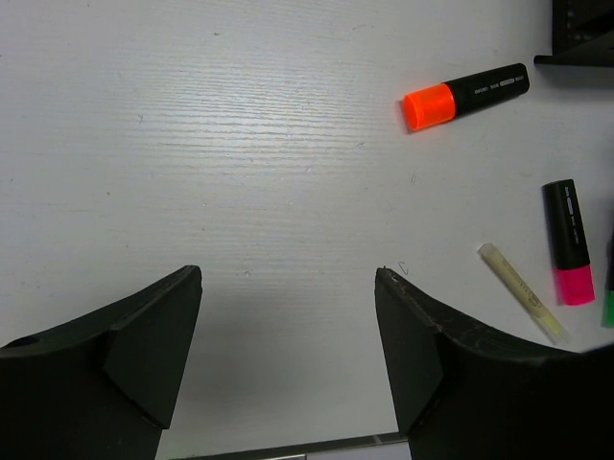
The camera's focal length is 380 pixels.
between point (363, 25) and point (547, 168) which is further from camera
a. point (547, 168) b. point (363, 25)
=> a. point (547, 168)
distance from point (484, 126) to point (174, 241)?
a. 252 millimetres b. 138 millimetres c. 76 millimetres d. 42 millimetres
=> a. 252 millimetres
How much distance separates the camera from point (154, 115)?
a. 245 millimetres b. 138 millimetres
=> a. 245 millimetres
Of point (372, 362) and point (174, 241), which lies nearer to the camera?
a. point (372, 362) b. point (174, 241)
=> b. point (174, 241)
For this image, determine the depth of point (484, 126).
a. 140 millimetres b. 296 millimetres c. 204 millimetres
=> b. 296 millimetres
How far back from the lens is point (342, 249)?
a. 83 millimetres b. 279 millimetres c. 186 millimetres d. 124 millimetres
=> b. 279 millimetres
